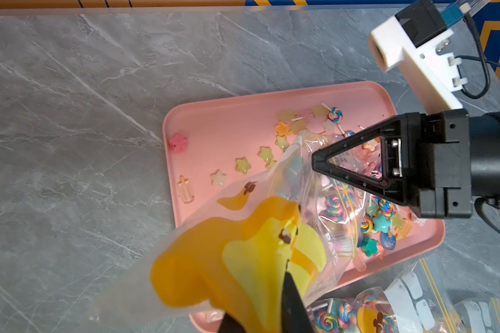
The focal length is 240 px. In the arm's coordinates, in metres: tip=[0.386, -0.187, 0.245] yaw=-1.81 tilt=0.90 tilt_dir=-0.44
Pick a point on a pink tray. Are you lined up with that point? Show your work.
Pink tray: pixel (227, 127)
Spot straight below the gripper: (267, 285)
Error right in the image ≈ -0.007 m
Error up in the image ≈ 0.174 m
Image right, in the arm's axes = (cos(yaw), sin(yaw)) = (cos(-1.81), sin(-1.81)) = (-0.237, -0.972)
Image up, in the arm's axes = (-sin(yaw), cos(yaw)) = (0.972, -0.237)
Move = error right * image right + error up * image up = -0.007 * (-0.237, -0.972) + 0.174 * (0.972, -0.237) = (0.171, -0.034) m
Goal = tip + move = (0.386, -0.187) + (0.171, -0.034) = (0.557, -0.221) m
Distance to move = sqrt(0.171^2 + (-0.034)^2) = 0.174 m
Lined up (within 0.02 m)? 0.174 >= 0.02, so no
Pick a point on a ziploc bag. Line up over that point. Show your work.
Ziploc bag: pixel (486, 315)
Spot straight below the gripper: (267, 285)
Error right in the image ≈ 0.356 m
Error up in the image ≈ -0.058 m
Image right, in the arm's axes = (cos(yaw), sin(yaw)) = (cos(-1.81), sin(-1.81)) = (-0.237, -0.972)
Image up, in the arm's axes = (-sin(yaw), cos(yaw)) = (0.972, -0.237)
Move = error right * image right + error up * image up = 0.356 * (-0.237, -0.972) + (-0.058) * (0.972, -0.237) = (-0.141, -0.332) m
Goal = tip + move = (0.386, -0.187) + (-0.141, -0.332) = (0.245, -0.519) m
Distance to move = sqrt((-0.141)^2 + (-0.332)^2) = 0.361 m
Lined up before the move (within 0.02 m)? 0.361 >= 0.02, so no
